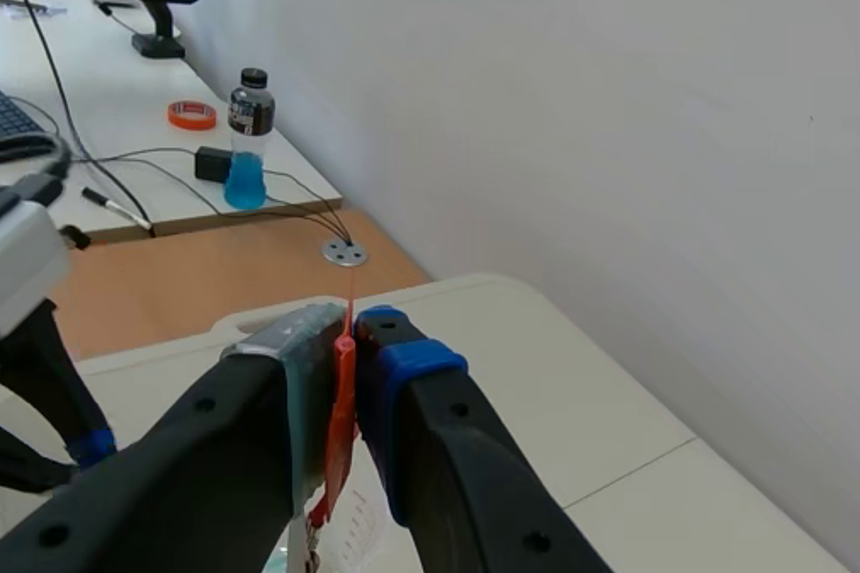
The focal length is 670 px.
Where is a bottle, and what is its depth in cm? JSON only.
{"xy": [248, 101], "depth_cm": 101.2}
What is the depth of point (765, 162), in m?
0.634
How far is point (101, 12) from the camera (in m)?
1.686
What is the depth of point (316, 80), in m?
1.256
